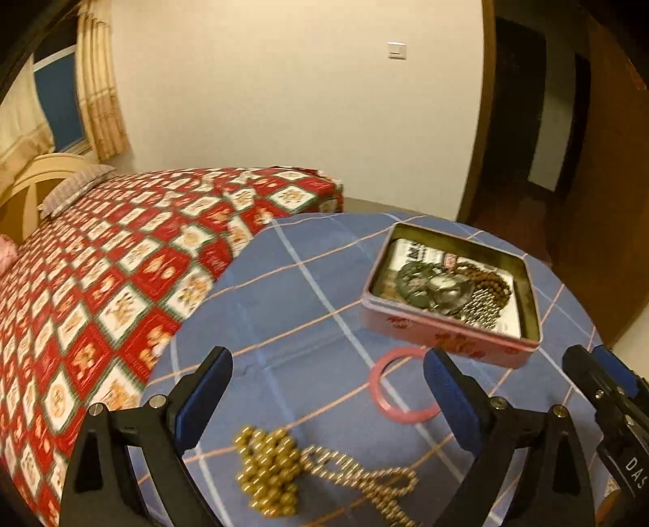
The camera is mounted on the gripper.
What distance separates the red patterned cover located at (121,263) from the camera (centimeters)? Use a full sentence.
The distance between the lens and the red patterned cover located at (121,263) is 33.9 cm.
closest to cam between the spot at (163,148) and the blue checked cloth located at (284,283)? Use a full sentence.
For the spot at (163,148) versus the blue checked cloth located at (284,283), closer to the camera is the blue checked cloth located at (284,283).
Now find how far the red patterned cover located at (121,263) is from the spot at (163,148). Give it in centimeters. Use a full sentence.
The vector from the spot at (163,148) to the red patterned cover located at (121,263) has a length of 210.0 cm.
